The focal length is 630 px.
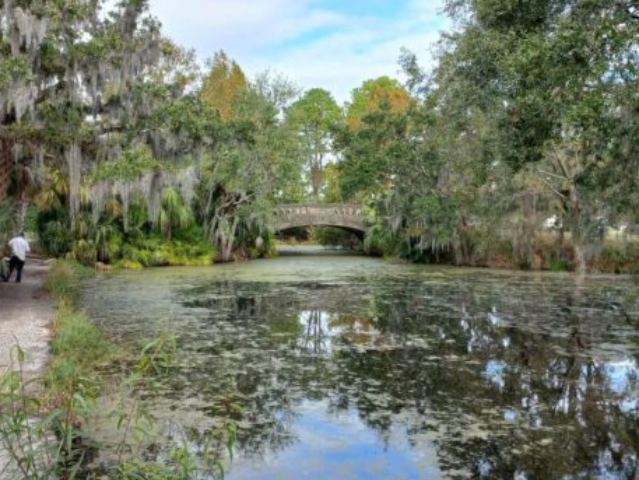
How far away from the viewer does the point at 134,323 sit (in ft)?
33.7

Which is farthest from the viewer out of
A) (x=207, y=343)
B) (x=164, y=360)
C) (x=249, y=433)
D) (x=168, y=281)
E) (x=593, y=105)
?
(x=168, y=281)

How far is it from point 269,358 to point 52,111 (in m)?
6.83

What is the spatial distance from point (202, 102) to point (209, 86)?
21.7 m

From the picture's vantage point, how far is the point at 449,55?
1329 cm

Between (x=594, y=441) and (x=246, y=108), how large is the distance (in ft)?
77.0

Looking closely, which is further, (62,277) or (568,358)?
(62,277)

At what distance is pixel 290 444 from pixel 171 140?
9.59 metres

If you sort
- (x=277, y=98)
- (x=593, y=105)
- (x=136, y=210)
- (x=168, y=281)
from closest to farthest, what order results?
(x=593, y=105) → (x=168, y=281) → (x=136, y=210) → (x=277, y=98)

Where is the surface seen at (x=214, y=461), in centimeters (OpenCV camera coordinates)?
(-46, 97, 280)

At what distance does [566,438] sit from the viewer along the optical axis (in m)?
5.32

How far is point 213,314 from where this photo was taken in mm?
11634

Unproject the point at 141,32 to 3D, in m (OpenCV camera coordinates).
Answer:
(-3.69, -4.30, 12.76)

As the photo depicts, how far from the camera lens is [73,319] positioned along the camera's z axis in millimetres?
7921

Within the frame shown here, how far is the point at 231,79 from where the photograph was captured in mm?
40152

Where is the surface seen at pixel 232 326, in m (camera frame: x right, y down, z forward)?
(-1.42, 1.40, 10.27)

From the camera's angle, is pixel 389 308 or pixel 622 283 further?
pixel 622 283

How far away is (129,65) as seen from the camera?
1237 cm

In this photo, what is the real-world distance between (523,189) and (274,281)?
9.78 meters

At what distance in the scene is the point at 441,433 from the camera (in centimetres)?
543

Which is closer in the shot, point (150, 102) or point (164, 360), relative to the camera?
point (164, 360)

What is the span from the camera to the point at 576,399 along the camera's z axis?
6.48 m

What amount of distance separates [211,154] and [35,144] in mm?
12032
